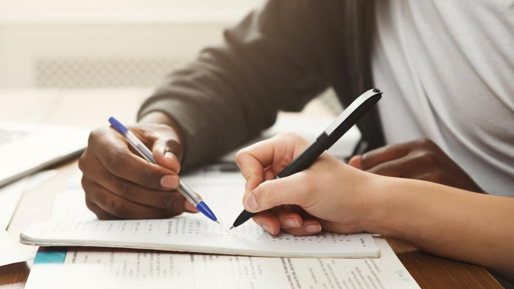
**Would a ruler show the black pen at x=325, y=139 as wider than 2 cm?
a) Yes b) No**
b) No

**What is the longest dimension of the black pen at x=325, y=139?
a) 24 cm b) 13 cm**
b) 13 cm

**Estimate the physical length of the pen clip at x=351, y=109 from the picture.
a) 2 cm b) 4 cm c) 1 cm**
b) 4 cm

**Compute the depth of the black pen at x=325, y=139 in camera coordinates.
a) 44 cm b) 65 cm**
a) 44 cm

